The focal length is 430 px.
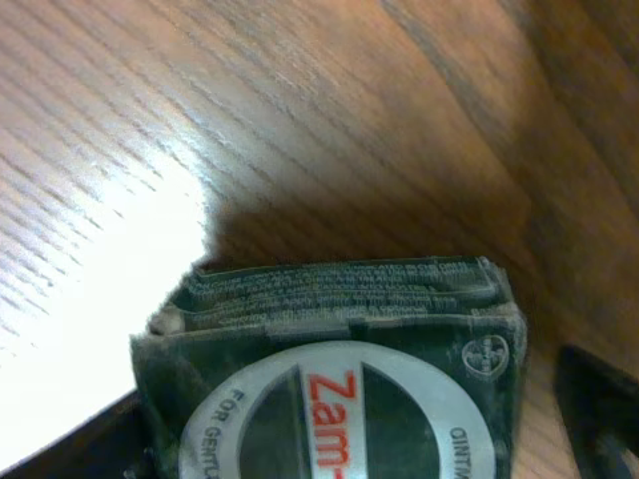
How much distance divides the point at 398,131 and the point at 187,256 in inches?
1.94

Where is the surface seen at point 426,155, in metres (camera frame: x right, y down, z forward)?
(0.020, -0.016, 0.081)

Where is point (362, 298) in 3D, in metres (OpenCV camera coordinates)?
(0.007, 0.010, 0.071)

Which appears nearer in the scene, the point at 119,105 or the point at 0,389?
the point at 119,105

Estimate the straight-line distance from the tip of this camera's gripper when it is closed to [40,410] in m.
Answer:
0.073

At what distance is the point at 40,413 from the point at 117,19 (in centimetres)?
8.9

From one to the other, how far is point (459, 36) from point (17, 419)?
127 millimetres

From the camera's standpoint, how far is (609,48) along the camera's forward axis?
72mm

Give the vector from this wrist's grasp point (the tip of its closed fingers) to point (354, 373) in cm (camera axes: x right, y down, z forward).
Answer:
(-0.3, -1.4, -2.8)

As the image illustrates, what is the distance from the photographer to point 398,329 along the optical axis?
0.065 meters

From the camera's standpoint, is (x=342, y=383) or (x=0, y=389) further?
(x=0, y=389)

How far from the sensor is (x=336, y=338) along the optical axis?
0.214 feet

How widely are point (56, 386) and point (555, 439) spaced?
0.385 feet

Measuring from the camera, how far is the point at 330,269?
0.272ft

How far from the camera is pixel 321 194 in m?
0.085

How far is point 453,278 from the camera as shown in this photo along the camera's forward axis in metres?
0.076

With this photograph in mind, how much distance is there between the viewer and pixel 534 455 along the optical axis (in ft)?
0.330

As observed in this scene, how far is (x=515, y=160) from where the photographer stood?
79 millimetres

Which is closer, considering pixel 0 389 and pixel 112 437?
pixel 112 437

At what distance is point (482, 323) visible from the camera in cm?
6.3

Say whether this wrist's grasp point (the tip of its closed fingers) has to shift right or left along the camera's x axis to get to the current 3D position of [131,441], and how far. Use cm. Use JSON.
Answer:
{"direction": "left", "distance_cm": 4.1}

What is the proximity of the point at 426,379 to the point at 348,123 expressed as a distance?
47mm

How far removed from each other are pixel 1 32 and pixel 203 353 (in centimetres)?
6.7

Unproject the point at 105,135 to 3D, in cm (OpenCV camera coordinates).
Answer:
(-4.0, -2.0, 8.4)
